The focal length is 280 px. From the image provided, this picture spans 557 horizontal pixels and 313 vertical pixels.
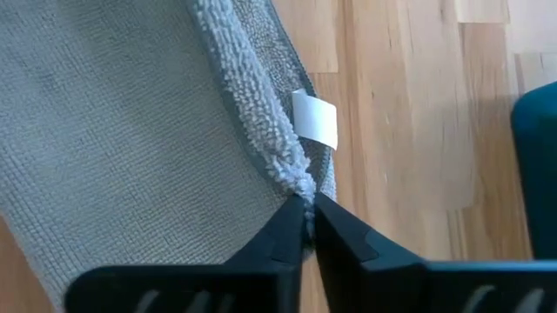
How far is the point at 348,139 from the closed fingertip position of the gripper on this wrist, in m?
0.066

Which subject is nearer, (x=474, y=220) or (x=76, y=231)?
(x=76, y=231)

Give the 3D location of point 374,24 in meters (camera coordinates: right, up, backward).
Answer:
(0.058, 0.081, -0.171)

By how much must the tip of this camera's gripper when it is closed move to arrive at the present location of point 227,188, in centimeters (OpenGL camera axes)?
(-3.4, 0.5, -1.9)

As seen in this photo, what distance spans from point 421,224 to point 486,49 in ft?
0.426

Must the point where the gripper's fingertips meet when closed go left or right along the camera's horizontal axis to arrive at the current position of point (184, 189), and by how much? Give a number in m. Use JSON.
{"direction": "left", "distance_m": 0.054}

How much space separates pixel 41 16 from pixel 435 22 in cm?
21.7

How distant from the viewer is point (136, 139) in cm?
12.8

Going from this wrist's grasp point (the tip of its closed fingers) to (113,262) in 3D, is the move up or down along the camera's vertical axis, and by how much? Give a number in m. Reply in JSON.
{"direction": "down", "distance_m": 0.027}

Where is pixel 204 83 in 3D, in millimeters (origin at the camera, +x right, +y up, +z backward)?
(-35, 34, -131)

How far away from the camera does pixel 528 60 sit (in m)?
0.200

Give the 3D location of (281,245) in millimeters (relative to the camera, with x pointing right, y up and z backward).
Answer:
(0, -20, -65)

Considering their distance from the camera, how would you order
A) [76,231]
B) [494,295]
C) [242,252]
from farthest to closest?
[76,231] > [242,252] > [494,295]

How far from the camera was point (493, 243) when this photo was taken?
7.10 inches

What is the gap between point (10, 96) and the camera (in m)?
0.118

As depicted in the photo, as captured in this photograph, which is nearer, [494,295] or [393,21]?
[494,295]

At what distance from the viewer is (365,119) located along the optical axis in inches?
6.48

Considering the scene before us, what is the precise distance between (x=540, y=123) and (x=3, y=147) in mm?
283

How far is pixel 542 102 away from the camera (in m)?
0.175

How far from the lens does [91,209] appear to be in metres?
0.121

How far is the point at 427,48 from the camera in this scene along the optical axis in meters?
0.179

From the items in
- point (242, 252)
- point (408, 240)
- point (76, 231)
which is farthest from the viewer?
point (408, 240)

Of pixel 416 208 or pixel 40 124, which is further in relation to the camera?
pixel 416 208

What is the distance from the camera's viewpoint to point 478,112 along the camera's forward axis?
18.5 centimetres

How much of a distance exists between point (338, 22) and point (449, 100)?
0.287ft

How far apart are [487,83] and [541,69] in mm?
52

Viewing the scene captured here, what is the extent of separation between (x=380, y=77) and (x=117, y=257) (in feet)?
0.547
